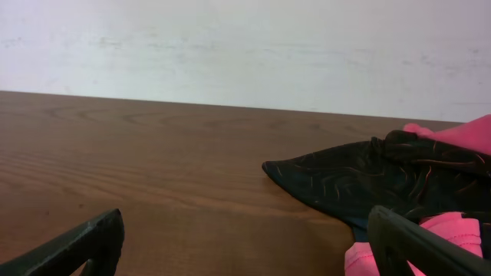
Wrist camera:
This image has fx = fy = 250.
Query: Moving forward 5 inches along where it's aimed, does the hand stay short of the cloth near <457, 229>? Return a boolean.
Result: False
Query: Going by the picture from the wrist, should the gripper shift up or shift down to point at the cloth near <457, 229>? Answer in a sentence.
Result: Nudge it down.
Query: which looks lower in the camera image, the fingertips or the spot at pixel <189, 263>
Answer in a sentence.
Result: The spot at pixel <189, 263> is lower in the camera image.
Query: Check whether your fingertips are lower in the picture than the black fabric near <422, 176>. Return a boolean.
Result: True.
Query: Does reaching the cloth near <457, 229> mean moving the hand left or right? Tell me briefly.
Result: Right, no doubt.
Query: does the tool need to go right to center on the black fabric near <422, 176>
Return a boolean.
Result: True
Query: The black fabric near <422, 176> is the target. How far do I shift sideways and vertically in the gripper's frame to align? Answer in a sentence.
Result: The alignment correction needed for the black fabric near <422, 176> in the gripper's frame is 9.1 inches to the right and 4.3 inches down.
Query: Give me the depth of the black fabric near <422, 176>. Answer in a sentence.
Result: The black fabric near <422, 176> sits about 12.6 inches away.
